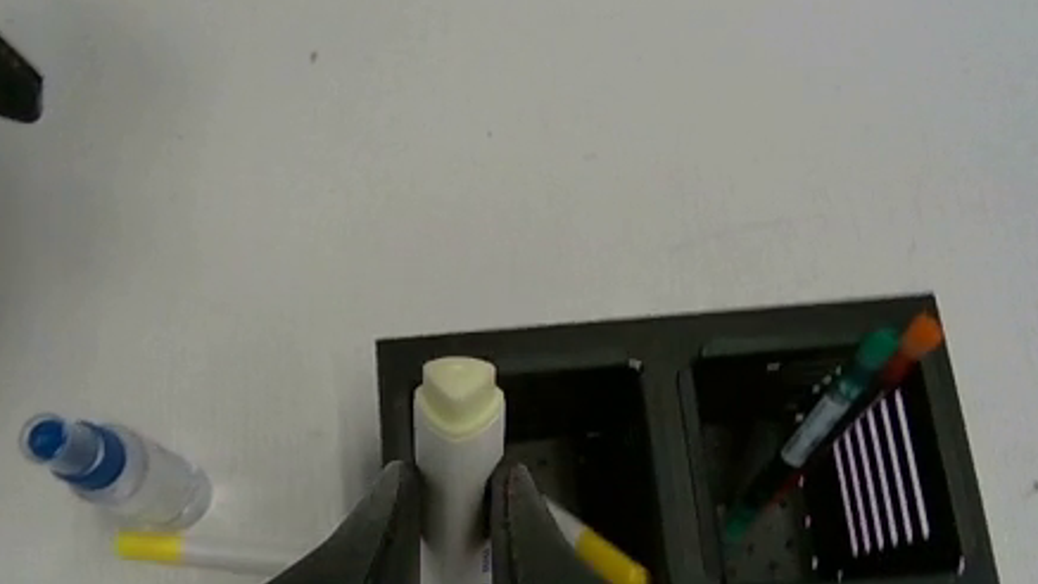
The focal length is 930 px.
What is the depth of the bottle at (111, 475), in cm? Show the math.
Physical size ≈ 2.9 cm
Endpoints: (96, 504), (133, 433)
Size in pixels = √((133 − 96)² + (504 − 433)²) = 80 px
Depth = focal length × physical size ÷ size in pixels = 930 × 2.9 ÷ 80 = 33.7 cm
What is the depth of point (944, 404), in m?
0.30
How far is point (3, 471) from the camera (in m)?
0.43
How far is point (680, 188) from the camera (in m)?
0.46
